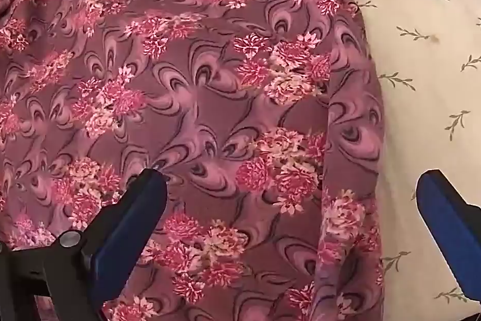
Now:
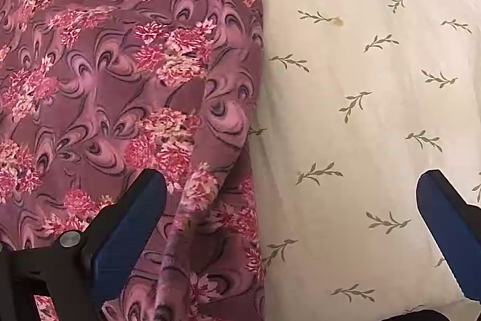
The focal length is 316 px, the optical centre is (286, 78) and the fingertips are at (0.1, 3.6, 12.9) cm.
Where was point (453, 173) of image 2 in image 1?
out of view
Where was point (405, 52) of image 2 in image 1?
out of view
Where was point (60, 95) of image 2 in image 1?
[149, 111]
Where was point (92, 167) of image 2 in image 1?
[197, 190]
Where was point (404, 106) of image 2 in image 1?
out of view
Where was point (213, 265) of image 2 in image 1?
[348, 283]
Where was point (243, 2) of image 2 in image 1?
[347, 17]
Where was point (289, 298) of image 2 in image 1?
[400, 304]
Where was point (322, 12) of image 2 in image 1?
[419, 29]
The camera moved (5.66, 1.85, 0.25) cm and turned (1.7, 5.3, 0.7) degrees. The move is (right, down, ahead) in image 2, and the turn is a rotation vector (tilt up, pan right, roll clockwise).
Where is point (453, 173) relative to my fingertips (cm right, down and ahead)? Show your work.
In image 1: out of view, so can't triangulate
Depth ≈ 17.1 cm
Right of the camera ≈ 10.4 cm
Down from the camera ≈ 5.9 cm
Offset = (right, down, depth) - fingertips = (10.4, 5.9, 17.1) - (0.1, 3.6, 12.9) = (10.3, 2.3, 4.2) cm
Would closing now pinch that exact spot? no
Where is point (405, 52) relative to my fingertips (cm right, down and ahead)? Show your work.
In image 1: out of view, so can't triangulate
Depth ≈ 22.6 cm
Right of the camera ≈ 9.0 cm
Down from the camera ≈ -2.0 cm
Offset = (right, down, depth) - fingertips = (9.0, -2.0, 22.6) - (0.1, 3.6, 12.9) = (8.9, -5.6, 9.7) cm
Would closing now pinch that exact spot? no
